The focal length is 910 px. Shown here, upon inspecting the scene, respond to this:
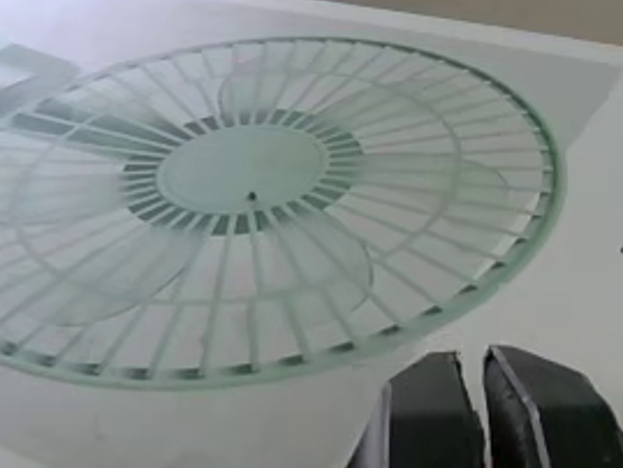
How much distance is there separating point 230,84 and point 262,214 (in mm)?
50

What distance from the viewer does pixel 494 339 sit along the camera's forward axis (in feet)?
0.38

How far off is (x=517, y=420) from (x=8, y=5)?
19.6 cm

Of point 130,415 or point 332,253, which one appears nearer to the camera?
point 130,415

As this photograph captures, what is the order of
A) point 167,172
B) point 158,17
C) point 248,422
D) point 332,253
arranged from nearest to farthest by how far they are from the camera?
point 248,422, point 332,253, point 167,172, point 158,17

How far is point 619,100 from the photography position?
0.546ft

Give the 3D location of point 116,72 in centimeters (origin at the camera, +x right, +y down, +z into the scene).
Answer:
(-4.0, -3.3, 19.8)

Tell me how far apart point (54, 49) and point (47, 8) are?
28 mm

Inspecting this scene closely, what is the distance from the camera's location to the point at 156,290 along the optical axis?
0.435ft

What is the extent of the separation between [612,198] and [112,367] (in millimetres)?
79

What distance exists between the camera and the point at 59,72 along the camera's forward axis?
0.20 meters

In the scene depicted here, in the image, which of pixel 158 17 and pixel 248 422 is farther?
pixel 158 17

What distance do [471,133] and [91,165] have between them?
67mm

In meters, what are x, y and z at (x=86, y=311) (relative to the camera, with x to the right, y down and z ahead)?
(-0.031, 0.011, 0.130)

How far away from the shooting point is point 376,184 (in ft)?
0.49

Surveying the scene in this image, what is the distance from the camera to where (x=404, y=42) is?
0.647 feet

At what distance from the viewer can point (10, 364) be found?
122mm

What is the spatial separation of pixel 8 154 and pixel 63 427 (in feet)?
0.25

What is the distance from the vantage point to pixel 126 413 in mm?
112

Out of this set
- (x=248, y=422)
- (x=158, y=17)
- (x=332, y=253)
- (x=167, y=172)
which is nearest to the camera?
(x=248, y=422)

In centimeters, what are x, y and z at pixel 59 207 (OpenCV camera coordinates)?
(-4.1, -0.4, 15.5)

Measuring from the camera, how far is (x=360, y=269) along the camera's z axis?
131mm
